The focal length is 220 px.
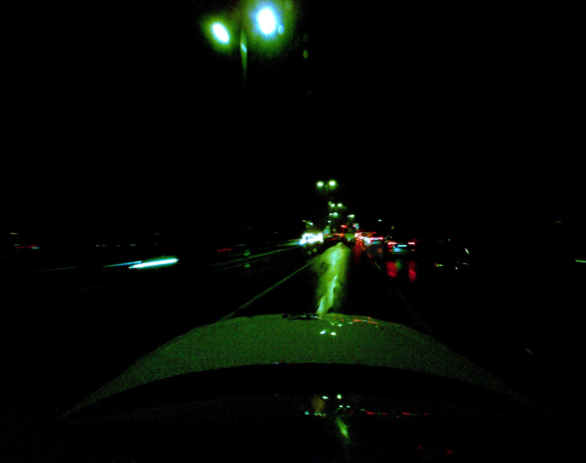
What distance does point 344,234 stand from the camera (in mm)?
35112

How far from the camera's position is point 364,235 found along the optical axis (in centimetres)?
4193

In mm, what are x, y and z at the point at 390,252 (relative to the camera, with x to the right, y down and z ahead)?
(6353, 1522, 14980)

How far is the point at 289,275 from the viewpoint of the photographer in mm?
8046

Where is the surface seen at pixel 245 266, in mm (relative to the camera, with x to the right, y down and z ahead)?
(-2146, 1476, 9100)

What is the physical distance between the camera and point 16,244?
21.1 m

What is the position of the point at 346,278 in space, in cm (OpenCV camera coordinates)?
(170, 162, 749)

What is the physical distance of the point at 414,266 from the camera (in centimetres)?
1000

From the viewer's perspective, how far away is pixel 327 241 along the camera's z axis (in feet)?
113

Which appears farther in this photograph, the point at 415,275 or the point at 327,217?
the point at 327,217

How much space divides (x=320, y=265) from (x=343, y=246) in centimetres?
2505

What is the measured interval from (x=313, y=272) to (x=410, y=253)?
31.6 ft

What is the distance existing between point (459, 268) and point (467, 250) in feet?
1.30

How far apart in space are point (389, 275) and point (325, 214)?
29.8 metres

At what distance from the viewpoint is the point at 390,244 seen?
1439 cm

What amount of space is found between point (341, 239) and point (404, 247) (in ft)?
69.5

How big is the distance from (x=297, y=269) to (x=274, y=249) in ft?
8.05

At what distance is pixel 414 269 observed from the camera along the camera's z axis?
913 cm

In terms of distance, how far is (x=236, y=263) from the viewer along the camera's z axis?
7.98m
